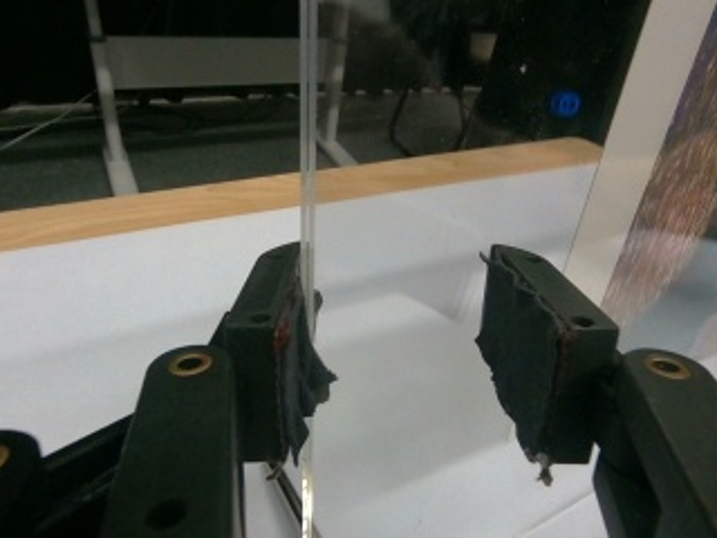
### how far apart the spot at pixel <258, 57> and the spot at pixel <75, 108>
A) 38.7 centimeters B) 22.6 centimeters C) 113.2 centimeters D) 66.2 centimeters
D)

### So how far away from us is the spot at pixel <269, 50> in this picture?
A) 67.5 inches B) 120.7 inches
A)

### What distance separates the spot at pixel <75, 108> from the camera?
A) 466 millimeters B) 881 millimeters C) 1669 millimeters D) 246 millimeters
C)

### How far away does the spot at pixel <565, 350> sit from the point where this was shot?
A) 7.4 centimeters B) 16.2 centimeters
A)

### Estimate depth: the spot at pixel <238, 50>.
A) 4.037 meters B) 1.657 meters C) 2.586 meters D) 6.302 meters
B)

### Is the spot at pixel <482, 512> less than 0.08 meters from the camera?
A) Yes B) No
B)

